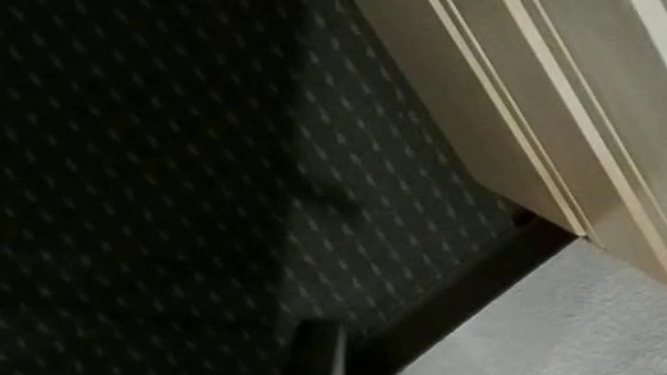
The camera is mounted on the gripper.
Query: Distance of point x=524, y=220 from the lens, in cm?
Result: Point x=524, y=220 has a depth from the camera of 102.9 cm.
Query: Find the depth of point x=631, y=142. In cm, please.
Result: Looking through the camera, point x=631, y=142 is about 45.5 cm away.
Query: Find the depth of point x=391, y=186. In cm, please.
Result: In this image, the depth of point x=391, y=186 is roughly 100.5 cm.
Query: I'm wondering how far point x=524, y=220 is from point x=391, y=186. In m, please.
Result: A string stretched from point x=391, y=186 to point x=524, y=220 would measure 0.157 m.
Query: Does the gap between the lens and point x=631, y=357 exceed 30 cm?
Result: Yes
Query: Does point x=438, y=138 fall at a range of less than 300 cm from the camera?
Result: Yes
